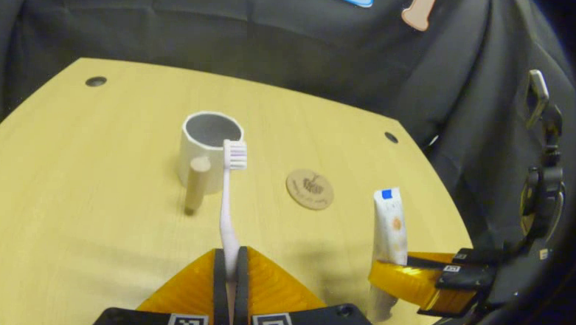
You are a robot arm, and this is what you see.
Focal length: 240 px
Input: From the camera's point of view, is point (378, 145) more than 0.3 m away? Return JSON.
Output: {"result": true}
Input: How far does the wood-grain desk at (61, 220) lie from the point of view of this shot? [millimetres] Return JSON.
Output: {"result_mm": 187}
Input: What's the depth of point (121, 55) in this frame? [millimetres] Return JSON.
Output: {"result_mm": 545}
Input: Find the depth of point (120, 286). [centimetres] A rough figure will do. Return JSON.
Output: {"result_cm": 18}
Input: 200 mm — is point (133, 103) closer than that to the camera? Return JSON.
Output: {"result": false}
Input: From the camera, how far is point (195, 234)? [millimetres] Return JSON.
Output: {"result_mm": 277}
